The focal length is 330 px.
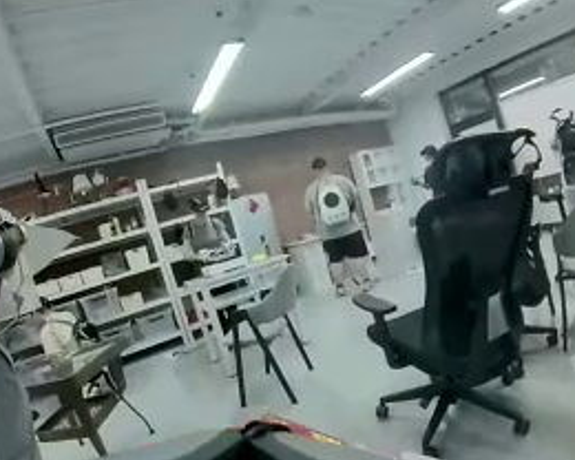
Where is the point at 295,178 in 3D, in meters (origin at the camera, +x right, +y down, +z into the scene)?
(0.121, -0.792, 5.078)

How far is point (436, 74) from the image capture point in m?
5.053

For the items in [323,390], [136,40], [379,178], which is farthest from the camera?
[379,178]

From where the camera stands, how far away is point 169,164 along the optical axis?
435.0 centimetres

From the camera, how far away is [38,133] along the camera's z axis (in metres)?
2.886

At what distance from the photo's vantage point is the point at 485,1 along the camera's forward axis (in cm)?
318.8

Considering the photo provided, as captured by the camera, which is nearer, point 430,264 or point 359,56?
point 430,264

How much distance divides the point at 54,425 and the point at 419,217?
79.26 inches

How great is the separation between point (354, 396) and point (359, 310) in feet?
5.431

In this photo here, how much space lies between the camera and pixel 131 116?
3.536 metres

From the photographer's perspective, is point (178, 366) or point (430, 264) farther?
point (178, 366)

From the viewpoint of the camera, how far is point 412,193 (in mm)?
5479

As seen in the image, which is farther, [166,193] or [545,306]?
[166,193]

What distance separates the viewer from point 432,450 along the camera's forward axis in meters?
1.108

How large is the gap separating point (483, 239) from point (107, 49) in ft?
10.034

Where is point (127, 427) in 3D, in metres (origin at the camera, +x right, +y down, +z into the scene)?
(-1.065, 1.323, 1.835)

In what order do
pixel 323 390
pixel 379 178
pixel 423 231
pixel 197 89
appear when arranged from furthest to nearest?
1. pixel 379 178
2. pixel 197 89
3. pixel 323 390
4. pixel 423 231

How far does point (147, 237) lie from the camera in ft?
12.355

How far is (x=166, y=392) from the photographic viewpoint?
7.727ft

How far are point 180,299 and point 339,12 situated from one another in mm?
3536

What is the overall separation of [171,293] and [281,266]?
1667 millimetres

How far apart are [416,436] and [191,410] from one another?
1.471m

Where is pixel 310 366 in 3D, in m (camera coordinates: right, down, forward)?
(0.177, 0.955, 2.230)
